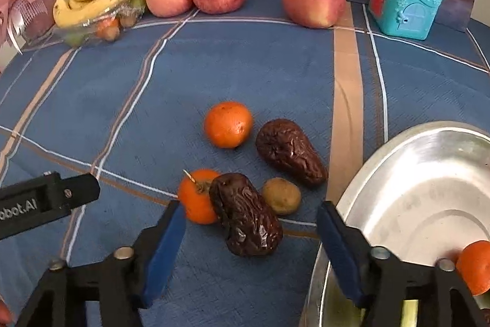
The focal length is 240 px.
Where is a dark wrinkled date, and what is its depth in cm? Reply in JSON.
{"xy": [245, 220], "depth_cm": 12.1}
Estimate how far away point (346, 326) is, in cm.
10.5
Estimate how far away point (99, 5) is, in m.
0.265
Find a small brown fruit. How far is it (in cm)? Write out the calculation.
Position in the image: (281, 195)
Opposite edges: (269, 179), (295, 211)
Size in pixels = sqrt((295 - 269)^2 + (211 - 179)^2) = 41 px
True size: about 2.7 cm
Depth = focal length * true size / size in pixels = 240 * 2.7 / 41 = 15.8 cm
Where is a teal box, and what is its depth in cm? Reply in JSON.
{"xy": [403, 3], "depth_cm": 19.7}
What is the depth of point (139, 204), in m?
0.172
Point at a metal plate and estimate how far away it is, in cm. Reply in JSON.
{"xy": [428, 182], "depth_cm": 14.7}
